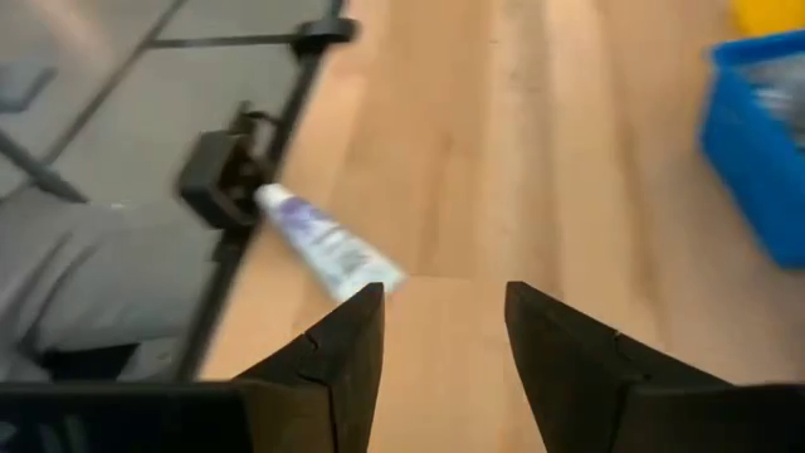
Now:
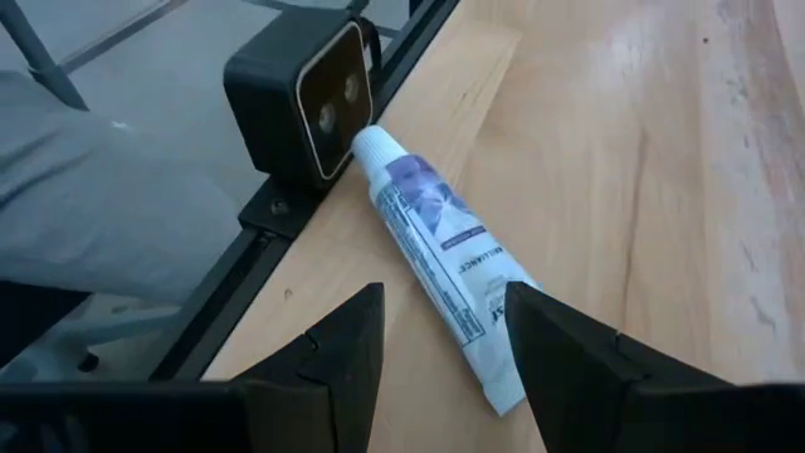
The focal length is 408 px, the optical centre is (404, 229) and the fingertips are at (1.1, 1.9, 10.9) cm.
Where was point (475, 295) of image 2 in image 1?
[336, 265]
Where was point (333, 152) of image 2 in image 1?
[249, 207]
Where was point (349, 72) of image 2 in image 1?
[243, 162]
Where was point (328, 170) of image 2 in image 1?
[250, 217]
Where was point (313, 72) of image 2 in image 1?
[223, 171]
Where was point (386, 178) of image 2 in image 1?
[279, 214]
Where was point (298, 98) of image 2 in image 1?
[218, 188]
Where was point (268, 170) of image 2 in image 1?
[217, 228]
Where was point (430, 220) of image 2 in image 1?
[309, 232]
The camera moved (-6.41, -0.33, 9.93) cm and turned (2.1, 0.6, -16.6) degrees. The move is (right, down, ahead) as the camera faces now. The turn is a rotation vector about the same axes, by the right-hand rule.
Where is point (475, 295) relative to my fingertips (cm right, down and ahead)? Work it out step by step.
In image 1: (336, 265)
Lens distortion: small
Without the rotation = (336, 265) rotated by (-2.1, -0.6, 16.6) degrees = (322, 258)
Parallax in x = 322 - 475 = -153 px
Pixels from centre = 322 - 404 = -82 px
Depth = (focal length · move right - pixels from centre · move ahead) / parallax = (408 · (-6.41) - (-82) · 9.93) / (-153) = (-2615.28 - (-814.26)) / (-153) = -1801.02 / (-153) = 11.8 cm
Right of the camera = (x - centre x) · depth / focal length = (475 - 404) · 11.8 / 408 = 2.1 cm
Down from the camera = (y - centre y) · depth / focal length = (295 - 229) · 11.8 / 408 = 1.9 cm
Offset = (right, down, depth) - fingertips = (2.1, 1.9, 11.8) - (1.1, 1.9, 10.9) = (1.0, 0.0, 0.9) cm
Is that point where the fingertips would close? maybe
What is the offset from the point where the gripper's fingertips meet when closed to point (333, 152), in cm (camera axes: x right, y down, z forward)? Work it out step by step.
In image 1: (249, 207)
Lens distortion: small
Without the rotation = (249, 207) rotated by (-2.1, -0.6, 16.6) degrees = (255, 178)
Parallax in x = 255 - 333 = -78 px
Pixels from centre = 255 - 404 = -149 px
Depth = (focal length · move right - pixels from centre · move ahead) / parallax = (408 · (-6.41) - (-149) · 9.93) / (-78) = (-2615.28 - (-1479.57)) / (-78) = -1135.71 / (-78) = 14.6 cm
Right of the camera = (x - centre x) · depth / focal length = (333 - 404) · 14.6 / 408 = -2.5 cm
Down from the camera = (y - centre y) · depth / focal length = (152 - 229) · 14.6 / 408 = -2.8 cm
Offset = (right, down, depth) - fingertips = (-2.5, -2.8, 14.6) - (1.1, 1.9, 10.9) = (-3.6, -4.7, 3.7) cm
Is that point where the fingertips would close? no
